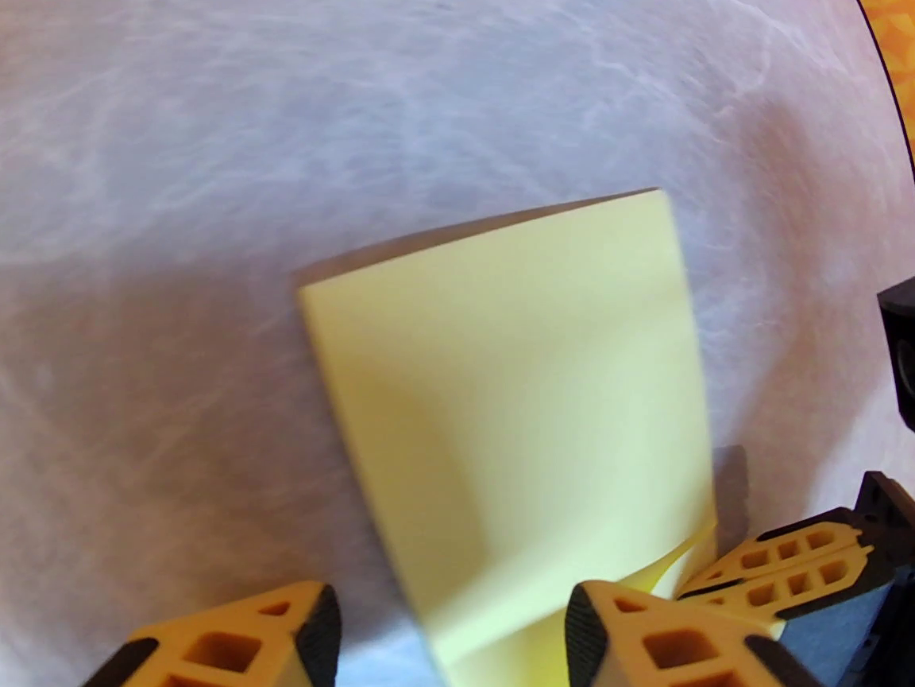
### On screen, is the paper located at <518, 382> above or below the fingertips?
In the picture, the paper located at <518, 382> is above the fingertips.

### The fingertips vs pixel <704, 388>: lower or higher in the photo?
In the photo, the fingertips appear lower than pixel <704, 388>.

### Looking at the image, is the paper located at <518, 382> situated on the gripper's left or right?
Right for the paper located at <518, 382>.

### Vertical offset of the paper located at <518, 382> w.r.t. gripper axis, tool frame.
2.3 centimetres up in the wrist view.

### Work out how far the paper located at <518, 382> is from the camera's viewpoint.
I'd say 11.0 centimetres.

